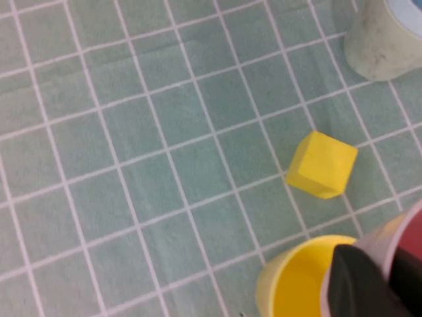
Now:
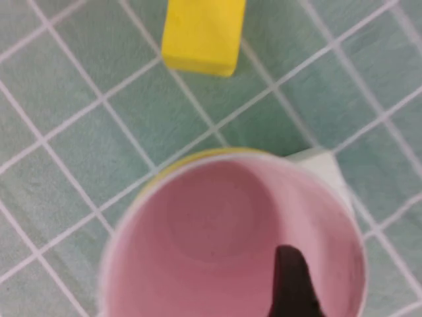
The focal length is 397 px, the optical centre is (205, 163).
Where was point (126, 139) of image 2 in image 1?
[245, 222]
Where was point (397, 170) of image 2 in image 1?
out of view
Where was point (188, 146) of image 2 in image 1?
[286, 239]
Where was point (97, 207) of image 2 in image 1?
[213, 265]
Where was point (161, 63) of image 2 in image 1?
[280, 177]
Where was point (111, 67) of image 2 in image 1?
[246, 172]
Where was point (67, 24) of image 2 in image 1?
[226, 137]
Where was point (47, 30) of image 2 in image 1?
[212, 137]
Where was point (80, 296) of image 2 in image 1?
out of view
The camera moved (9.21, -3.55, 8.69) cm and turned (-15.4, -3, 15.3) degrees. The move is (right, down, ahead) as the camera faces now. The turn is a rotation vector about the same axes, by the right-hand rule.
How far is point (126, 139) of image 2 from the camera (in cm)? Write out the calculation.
Same point in image 1: (245, 222)
Lens distortion: small
Corrected for the turn = (245, 222) rotated by (15.4, 3, -15.3) degrees = (266, 100)
Shift in x = 266 - 126 = 140 px
Pixels from centre = 266 - 205 = 61 px
Depth = (focal length · move right - pixels from centre · move ahead) / shift = (397 · 9.21 - 61 · 8.69) / 140 = (3656.37 - 530.09) / 140 = 3126.28 / 140 = 22.3 cm
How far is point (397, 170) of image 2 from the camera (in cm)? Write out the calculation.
Same point in image 1: out of view, so can't triangulate
Depth ≈ 23.0 cm
